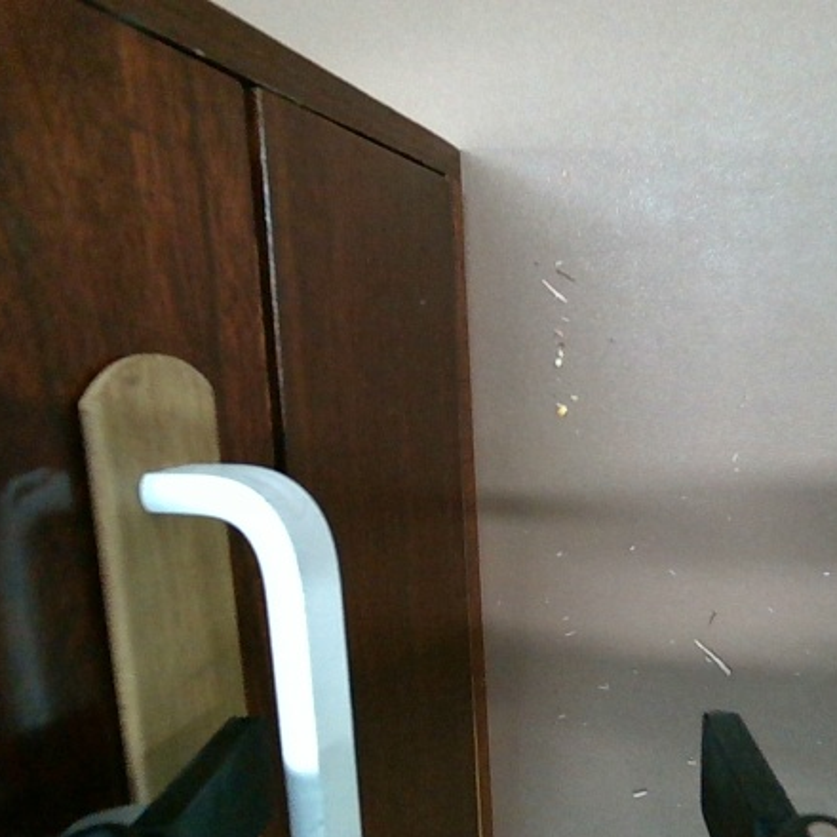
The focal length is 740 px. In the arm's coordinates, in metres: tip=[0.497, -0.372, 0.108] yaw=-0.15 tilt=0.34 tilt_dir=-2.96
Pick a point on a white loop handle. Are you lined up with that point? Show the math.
White loop handle: at (307, 666)
Where the gripper would land: (604, 571)
Gap right in the image ≈ -0.014 m
Gap up in the image ≈ 0.036 m, ignoring height (the point only appears below the landing spot because of the viewpoint)
Image right, in the arm's axes = (cos(yaw), sin(yaw)) = (cos(-0.15), sin(-0.15)) = (0.989, -0.149)
Image up, in the arm's axes = (-sin(yaw), cos(yaw)) = (0.149, 0.989)
Move = gap right × image right + gap up × image up = -0.014 × (0.989, -0.149) + 0.036 × (0.149, 0.989) = (-0.008, 0.038) m
Target = tip + move = (0.497, -0.372) + (-0.008, 0.038) = (0.489, -0.334) m
Distance to move = √((-0.008)² + 0.038²) = 0.039 m
Lined up (within 0.02 m)? 0.039 ≥ 0.02, so no
